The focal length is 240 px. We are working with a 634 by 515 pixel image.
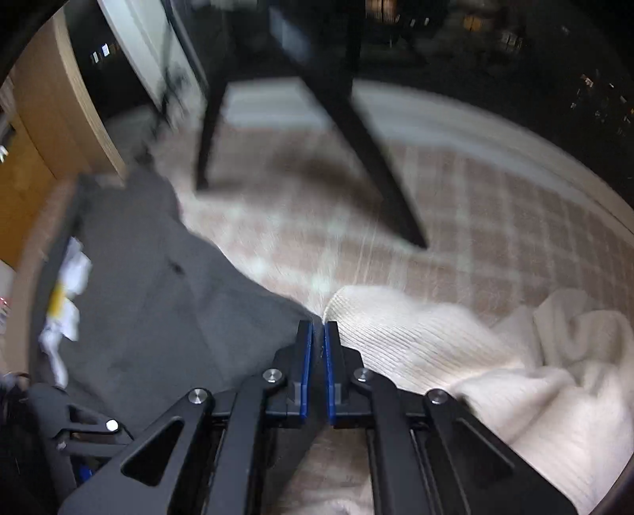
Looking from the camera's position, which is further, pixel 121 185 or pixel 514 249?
pixel 121 185

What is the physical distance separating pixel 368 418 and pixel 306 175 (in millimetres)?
182

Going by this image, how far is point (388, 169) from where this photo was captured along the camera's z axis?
123 millimetres

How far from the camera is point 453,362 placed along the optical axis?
4.27 inches

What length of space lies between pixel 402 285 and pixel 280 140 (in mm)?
177

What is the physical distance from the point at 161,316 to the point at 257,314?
3.33 inches

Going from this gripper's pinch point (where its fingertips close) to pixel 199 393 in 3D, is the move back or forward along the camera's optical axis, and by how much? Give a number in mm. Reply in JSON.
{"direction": "back", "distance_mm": 61}

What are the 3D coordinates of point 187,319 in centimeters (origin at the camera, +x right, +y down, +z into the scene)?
(-9.4, 3.9, 15.7)

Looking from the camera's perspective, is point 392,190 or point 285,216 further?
point 285,216

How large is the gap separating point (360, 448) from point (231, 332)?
0.110 metres

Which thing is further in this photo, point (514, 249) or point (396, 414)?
point (514, 249)

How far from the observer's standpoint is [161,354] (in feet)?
0.484

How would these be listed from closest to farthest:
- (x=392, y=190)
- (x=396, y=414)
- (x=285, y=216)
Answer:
(x=396, y=414), (x=392, y=190), (x=285, y=216)

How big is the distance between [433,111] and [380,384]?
0.825ft

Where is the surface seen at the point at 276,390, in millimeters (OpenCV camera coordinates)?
(-14, 43, 76)

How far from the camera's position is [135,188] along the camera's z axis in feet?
0.717

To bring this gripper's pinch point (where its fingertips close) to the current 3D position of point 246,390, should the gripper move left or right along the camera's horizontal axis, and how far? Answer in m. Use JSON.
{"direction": "left", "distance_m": 0.025}

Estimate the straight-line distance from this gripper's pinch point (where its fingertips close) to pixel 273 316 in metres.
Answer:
0.034

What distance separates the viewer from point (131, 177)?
0.749ft

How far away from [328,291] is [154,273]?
14.6cm

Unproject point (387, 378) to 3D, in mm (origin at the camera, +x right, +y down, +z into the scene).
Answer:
(25, 40, 79)

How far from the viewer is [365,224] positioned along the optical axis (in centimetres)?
17.4

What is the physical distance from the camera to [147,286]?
170 millimetres

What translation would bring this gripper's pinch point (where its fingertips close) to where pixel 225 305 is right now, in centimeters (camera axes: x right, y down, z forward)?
(-6.3, -1.0, 2.6)

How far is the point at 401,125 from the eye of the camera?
202mm

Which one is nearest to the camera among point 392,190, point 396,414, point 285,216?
point 396,414

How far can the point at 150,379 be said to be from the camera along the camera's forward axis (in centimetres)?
13.9
